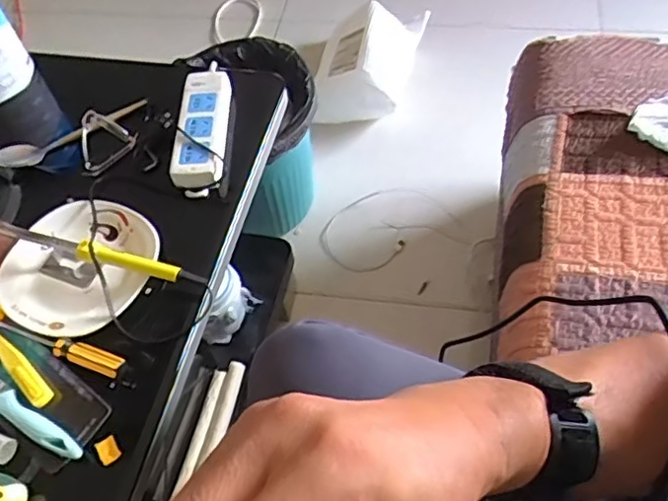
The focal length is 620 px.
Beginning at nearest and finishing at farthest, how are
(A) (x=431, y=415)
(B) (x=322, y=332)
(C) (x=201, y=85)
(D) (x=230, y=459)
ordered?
1. (D) (x=230, y=459)
2. (A) (x=431, y=415)
3. (B) (x=322, y=332)
4. (C) (x=201, y=85)

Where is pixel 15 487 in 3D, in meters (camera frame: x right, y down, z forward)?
(-0.269, 0.200, 0.526)

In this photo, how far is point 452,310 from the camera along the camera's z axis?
1.081 meters

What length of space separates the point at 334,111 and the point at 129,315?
0.781 m

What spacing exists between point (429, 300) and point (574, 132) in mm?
388

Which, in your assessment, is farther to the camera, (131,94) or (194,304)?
(131,94)

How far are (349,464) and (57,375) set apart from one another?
1.615 feet

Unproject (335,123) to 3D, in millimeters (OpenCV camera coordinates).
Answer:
(4, -272, 1334)

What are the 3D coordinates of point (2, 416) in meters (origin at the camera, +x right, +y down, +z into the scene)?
(-0.308, 0.154, 0.579)

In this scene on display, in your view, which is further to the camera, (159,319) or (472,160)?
(472,160)

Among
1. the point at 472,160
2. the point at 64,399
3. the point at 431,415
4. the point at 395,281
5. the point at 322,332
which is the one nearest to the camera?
the point at 431,415

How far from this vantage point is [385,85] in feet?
5.686

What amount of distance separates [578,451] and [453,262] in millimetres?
861

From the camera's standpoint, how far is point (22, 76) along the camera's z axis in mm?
824

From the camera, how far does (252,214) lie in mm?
1064

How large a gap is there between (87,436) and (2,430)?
0.253 feet

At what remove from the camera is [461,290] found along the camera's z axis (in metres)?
1.097

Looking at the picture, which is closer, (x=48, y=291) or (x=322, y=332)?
(x=322, y=332)

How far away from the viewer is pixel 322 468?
0.190m

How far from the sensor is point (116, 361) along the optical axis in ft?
1.935

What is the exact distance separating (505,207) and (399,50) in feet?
2.693

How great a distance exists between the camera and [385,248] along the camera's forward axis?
3.803 ft

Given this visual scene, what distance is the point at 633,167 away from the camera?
78.1cm
